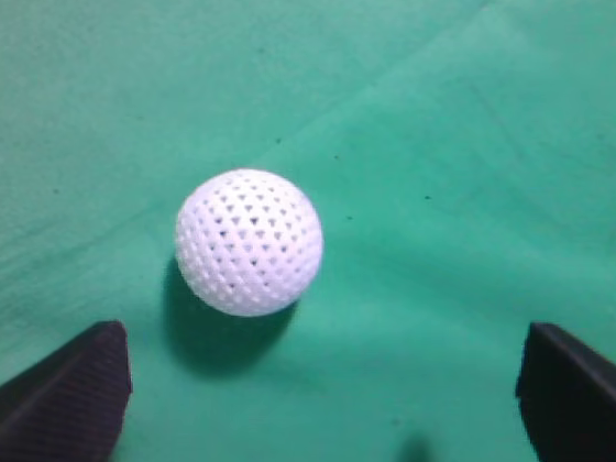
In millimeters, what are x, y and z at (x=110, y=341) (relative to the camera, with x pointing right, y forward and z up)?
(-39, 110, -22)

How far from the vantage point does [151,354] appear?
0.17 metres

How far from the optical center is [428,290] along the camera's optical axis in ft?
0.57

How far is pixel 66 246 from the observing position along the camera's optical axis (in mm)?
167

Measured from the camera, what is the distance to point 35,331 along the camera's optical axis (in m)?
0.17

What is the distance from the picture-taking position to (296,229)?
5.27 inches

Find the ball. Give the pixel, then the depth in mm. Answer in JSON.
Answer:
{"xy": [249, 242], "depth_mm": 129}

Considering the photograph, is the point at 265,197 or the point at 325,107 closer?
the point at 265,197

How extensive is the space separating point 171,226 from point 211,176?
2.0 centimetres

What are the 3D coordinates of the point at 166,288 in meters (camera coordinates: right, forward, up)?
(-0.044, 0.169, -0.018)

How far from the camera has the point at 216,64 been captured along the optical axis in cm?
16.8

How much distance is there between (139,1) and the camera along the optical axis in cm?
16.6

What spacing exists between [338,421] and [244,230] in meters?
0.08

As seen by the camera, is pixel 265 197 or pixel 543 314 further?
pixel 543 314

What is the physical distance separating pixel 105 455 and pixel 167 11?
0.12m

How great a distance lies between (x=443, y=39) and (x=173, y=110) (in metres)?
0.09

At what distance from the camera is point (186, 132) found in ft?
0.55
